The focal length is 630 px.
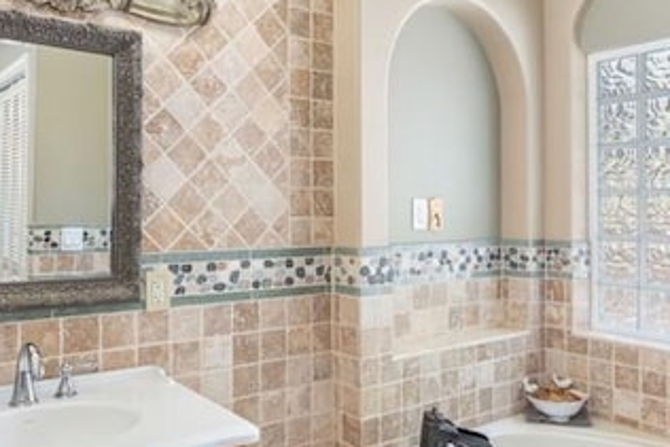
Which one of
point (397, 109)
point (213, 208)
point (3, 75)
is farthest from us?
point (397, 109)

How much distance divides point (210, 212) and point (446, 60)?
1.30 metres

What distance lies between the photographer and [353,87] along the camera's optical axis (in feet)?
7.22

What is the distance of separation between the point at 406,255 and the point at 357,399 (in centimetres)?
63

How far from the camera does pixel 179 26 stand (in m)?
1.91

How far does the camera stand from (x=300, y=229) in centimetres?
222

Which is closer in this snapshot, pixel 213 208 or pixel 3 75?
pixel 3 75

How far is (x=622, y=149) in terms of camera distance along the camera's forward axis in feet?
8.96

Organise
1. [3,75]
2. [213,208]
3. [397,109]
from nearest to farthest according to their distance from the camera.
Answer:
1. [3,75]
2. [213,208]
3. [397,109]

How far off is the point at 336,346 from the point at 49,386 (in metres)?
0.98

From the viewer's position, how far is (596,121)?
9.13 feet

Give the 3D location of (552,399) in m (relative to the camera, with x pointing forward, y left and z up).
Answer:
(2.64, -0.88, -0.72)

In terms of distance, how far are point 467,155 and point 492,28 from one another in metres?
0.55

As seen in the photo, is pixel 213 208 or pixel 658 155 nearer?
pixel 213 208

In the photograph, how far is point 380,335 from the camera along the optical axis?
2261mm

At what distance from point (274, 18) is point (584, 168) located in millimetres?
1515

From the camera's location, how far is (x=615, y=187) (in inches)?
108

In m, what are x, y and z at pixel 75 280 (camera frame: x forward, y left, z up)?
(1.74, 0.72, -0.16)

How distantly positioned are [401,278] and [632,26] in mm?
1376

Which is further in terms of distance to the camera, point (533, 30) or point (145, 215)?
point (533, 30)

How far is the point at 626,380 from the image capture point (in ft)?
8.48

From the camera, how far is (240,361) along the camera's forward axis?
2.08 metres

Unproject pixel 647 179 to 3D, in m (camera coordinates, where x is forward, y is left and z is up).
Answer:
(2.65, -1.29, 0.19)
